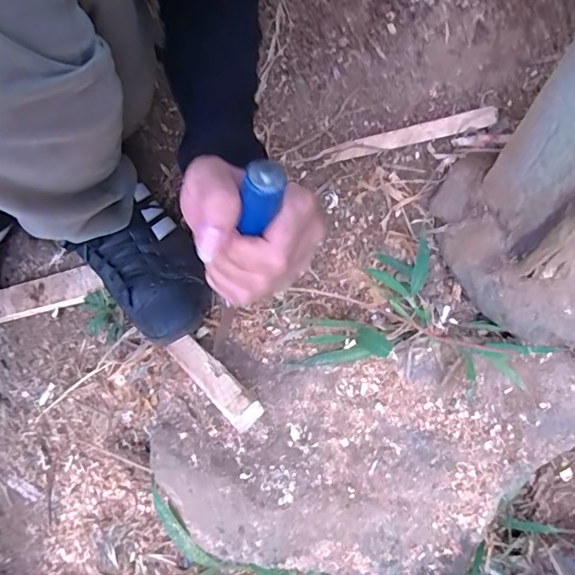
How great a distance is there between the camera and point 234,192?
24.7cm

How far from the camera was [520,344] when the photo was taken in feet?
1.458

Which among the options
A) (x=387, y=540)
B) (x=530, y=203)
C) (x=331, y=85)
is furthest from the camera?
(x=331, y=85)

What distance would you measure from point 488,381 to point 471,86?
30.3 cm

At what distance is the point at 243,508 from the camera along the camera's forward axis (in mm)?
430

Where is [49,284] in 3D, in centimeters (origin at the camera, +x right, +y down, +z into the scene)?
(-29.6, -0.2, 58.4)

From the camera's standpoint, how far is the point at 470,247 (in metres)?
0.448

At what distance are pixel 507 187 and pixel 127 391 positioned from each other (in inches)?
18.05

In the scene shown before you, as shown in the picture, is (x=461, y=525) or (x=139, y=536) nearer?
(x=461, y=525)

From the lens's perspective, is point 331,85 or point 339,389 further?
point 331,85

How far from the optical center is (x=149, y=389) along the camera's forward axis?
53.6cm

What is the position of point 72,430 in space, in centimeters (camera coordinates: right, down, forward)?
(-27.5, 18.4, 58.7)

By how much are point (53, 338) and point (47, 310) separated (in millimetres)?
37

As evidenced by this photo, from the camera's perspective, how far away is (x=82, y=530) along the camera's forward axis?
0.591 metres

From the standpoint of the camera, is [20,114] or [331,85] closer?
[20,114]

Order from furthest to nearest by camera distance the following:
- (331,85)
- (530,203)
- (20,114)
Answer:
(331,85) → (530,203) → (20,114)

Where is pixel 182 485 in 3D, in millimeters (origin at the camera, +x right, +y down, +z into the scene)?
(-105, 200, 458)

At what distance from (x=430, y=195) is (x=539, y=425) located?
247mm

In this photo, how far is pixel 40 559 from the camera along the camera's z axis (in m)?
0.610

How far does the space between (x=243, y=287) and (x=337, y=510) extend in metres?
0.256

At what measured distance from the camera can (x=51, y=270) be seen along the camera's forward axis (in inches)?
23.87

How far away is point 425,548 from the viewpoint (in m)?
0.417

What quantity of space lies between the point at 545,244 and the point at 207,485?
0.366 meters
